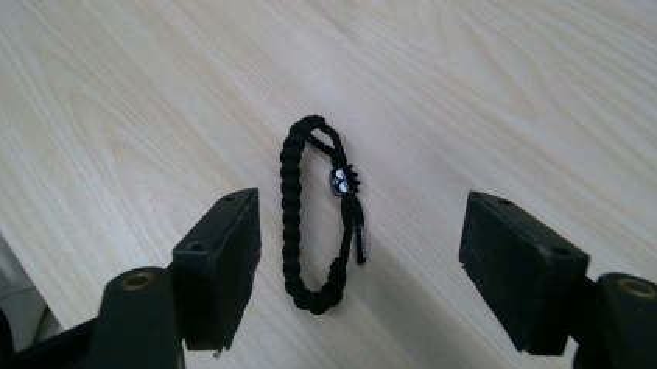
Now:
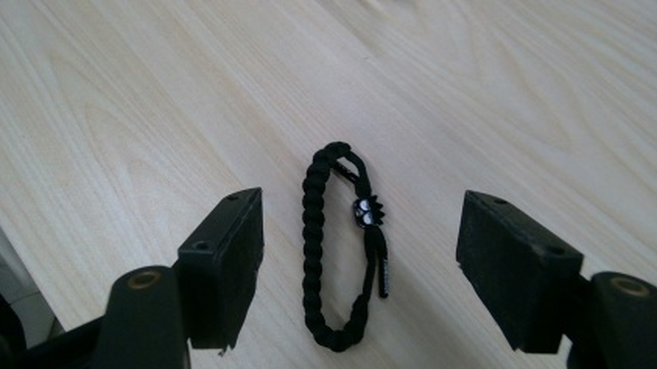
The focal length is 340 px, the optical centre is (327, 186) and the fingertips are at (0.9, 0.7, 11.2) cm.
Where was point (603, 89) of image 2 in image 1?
[563, 62]
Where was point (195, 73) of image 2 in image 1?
[177, 61]
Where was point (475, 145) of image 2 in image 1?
[446, 117]
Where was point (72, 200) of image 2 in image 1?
[57, 182]
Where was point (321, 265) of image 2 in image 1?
[299, 232]
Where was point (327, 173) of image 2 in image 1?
[303, 144]
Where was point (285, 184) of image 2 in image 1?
[265, 160]
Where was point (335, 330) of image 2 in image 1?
[313, 292]
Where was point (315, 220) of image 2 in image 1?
[292, 189]
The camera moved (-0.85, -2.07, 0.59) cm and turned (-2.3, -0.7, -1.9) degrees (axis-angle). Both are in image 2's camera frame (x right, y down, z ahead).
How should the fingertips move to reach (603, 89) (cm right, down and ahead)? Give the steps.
In image 1: (563, 62)
Lens distortion: small
Corrected for the turn = (563, 62) rotated by (2.3, 0.7, 1.9) degrees = (577, 53)
Shift in y = 53 − 89 = -36 px
Pixels from centre = 53 − 186 = -133 px
Depth = (focal length × move down − pixels from centre × move ahead) / shift = (340 × (-2.07) − (-133) × 0.59) / (-36) = (-703.8 − (-78.47)) / (-36) = -625.33 / (-36) = 17.4 cm
Right of the camera ≈ 14.3 cm
Down from the camera ≈ -5.0 cm
Offset = (right, down, depth) − fingertips = (14.3, -5.0, 17.4) − (0.9, 0.7, 11.2) = (13.4, -5.7, 6.2) cm
Between the fingers? no
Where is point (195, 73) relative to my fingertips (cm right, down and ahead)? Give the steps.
In image 1: (177, 61)
Lens distortion: small
Corrected for the turn = (177, 61) rotated by (2.3, 0.7, 1.9) degrees = (184, 41)
Shift in y = 41 − 73 = -32 px
Pixels from centre = 41 − 186 = -145 px
Depth = (focal length × move down − pixels from centre × move ahead) / shift = (340 × (-2.07) − (-145) × 0.59) / (-32) = (-703.8 − (-85.55)) / (-32) = -618.25 / (-32) = 19.3 cm
Right of the camera = (x − centre x) × depth / focal length = (195 − 327) × 19.3 / 340 = -7.5 cm
Down from the camera = (y − centre y) × depth / focal length = (73 − 186) × 19.3 / 340 = -6.4 cm
Offset = (right, down, depth) − fingertips = (-7.5, -6.4, 19.3) − (0.9, 0.7, 11.2) = (-8.4, -7.1, 8.1) cm
Between the fingers? no
